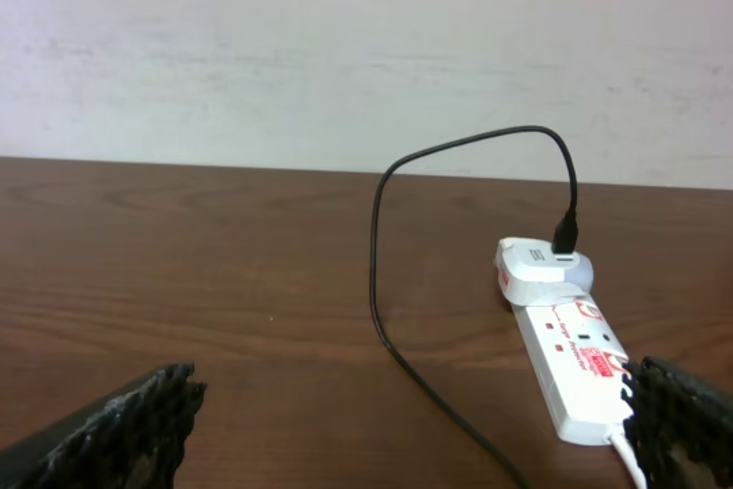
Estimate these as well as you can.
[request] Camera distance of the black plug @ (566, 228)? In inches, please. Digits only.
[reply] 13.8
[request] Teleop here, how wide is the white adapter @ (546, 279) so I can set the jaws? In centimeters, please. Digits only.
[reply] 6.5
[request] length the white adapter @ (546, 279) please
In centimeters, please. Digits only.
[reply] 15.7
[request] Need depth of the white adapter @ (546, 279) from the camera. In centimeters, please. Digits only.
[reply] 33.6
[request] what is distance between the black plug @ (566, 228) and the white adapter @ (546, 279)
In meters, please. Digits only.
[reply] 0.046
